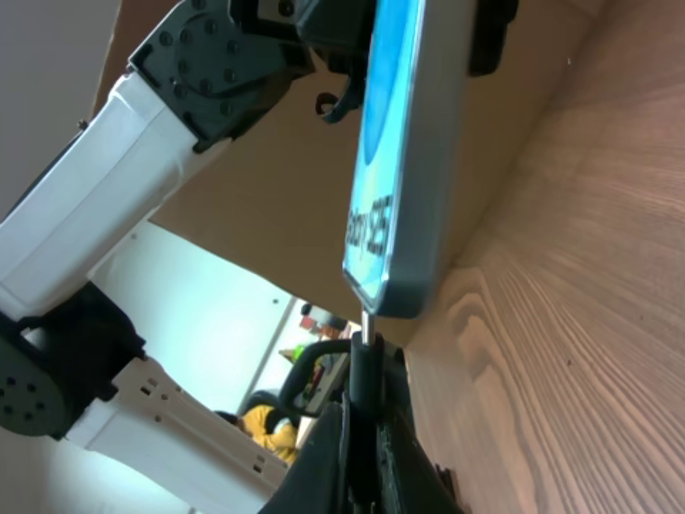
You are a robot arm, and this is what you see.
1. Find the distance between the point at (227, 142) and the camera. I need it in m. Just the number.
0.270
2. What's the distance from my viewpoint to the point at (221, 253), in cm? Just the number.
89.9
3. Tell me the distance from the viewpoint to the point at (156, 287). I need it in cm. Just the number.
259.4
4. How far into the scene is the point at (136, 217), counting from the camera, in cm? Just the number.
28.0
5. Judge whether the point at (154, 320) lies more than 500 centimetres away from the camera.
no
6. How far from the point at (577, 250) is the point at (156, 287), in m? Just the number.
2.471
